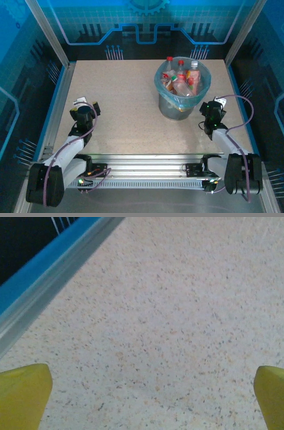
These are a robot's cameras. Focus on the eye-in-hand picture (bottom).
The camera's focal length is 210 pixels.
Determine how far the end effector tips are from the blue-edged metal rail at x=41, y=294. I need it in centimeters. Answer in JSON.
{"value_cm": 28.8}
